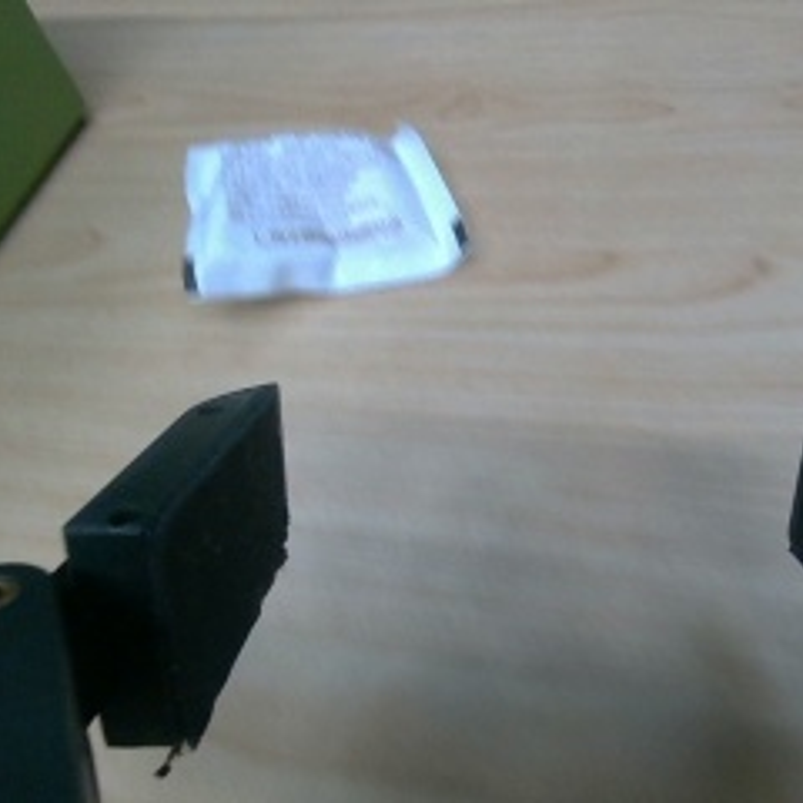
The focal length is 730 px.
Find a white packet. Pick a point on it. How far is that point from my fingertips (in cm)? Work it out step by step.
Where the fingertips would meet: pixel (524, 456), depth ≈ 11.2 cm
White packet: pixel (322, 209), depth ≈ 17.6 cm
Ahead = object depth - fingertip depth = 17.6 - 11.2 = 6.4 cm
Right of the fingertips ≈ -4.3 cm
Down from the fingertips ≈ -5.5 cm
Straight-line distance = √(ahead² + right² + down²) = √(6.4² + (-4.3)² + (-5.5)²) = 9.5 cm
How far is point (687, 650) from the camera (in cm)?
11.7
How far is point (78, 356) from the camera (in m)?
0.169
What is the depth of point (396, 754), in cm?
11.3
